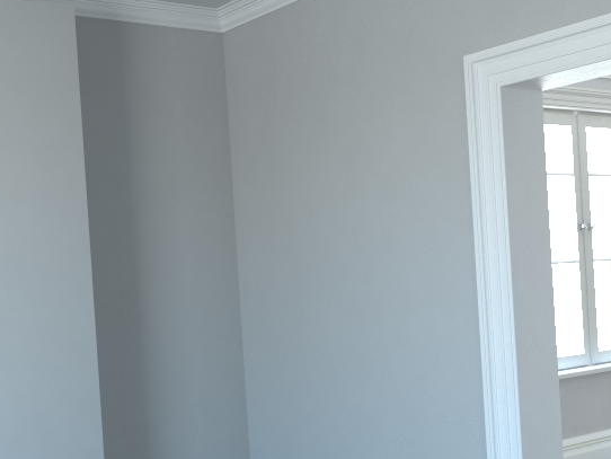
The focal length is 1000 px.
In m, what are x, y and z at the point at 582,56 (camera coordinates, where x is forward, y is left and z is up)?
(3.26, -0.88, 0.54)

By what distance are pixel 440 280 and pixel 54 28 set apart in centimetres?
181

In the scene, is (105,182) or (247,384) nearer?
(105,182)

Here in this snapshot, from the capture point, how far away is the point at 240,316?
188 inches

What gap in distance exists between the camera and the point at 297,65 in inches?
174

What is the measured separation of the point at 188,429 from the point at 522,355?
5.69 ft

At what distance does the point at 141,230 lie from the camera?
14.7 ft

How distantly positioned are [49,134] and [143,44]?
32.6 inches

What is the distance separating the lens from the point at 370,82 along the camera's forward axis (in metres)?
4.06

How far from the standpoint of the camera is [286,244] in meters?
4.49

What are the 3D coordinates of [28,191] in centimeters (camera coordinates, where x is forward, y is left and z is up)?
(387, 108, 15)

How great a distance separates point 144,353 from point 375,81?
157 centimetres

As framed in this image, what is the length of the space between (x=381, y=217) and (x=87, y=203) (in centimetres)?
129

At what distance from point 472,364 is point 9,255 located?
1794 millimetres

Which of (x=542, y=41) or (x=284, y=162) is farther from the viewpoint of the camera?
(x=284, y=162)

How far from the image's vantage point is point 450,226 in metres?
3.73

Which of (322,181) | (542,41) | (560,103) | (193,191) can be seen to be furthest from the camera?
(560,103)

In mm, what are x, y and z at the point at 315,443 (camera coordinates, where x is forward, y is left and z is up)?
(4360, -43, -944)

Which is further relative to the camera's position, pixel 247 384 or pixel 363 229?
pixel 247 384

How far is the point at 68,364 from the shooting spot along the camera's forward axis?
390 cm

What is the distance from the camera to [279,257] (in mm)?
4540

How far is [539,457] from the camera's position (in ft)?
11.5

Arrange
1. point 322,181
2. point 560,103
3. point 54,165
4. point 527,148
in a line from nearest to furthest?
point 527,148 < point 54,165 < point 322,181 < point 560,103
